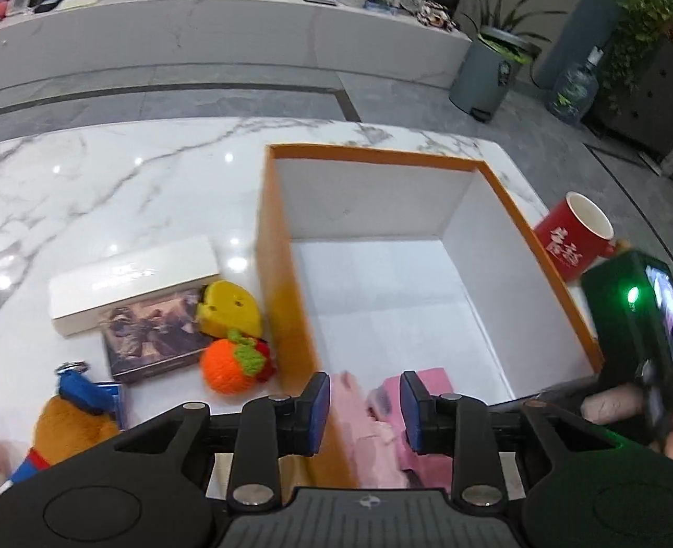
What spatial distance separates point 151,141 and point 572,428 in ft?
1.635

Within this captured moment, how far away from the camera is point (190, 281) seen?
11.58 inches

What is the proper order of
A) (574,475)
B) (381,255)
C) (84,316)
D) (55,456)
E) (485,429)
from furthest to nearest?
(381,255) → (84,316) → (55,456) → (485,429) → (574,475)

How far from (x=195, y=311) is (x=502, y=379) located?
283 mm

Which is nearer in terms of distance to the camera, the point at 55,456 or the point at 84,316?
the point at 55,456

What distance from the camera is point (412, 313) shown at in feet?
1.189

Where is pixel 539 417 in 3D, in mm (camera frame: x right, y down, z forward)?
(50, 35, 82)

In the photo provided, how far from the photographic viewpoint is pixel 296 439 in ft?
0.307

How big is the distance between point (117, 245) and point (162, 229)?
4.9 centimetres

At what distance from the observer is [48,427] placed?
0.178 meters

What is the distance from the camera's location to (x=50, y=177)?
356mm

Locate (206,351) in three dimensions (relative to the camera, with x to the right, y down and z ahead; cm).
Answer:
(-9.4, 5.4, 26.5)

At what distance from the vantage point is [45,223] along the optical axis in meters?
0.321

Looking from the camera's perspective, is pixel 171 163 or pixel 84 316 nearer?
pixel 84 316

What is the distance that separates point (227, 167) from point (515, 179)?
0.459 meters

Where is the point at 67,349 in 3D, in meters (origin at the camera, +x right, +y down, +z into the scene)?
(-0.224, 0.056, 0.259)

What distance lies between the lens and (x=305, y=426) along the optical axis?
9.5cm

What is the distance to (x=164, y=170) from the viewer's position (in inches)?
15.77

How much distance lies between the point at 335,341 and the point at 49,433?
23.8cm

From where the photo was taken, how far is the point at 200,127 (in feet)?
1.512

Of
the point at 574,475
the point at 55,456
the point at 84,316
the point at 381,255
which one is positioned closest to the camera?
the point at 574,475

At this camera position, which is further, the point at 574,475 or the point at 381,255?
the point at 381,255

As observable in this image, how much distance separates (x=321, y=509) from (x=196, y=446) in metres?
0.036
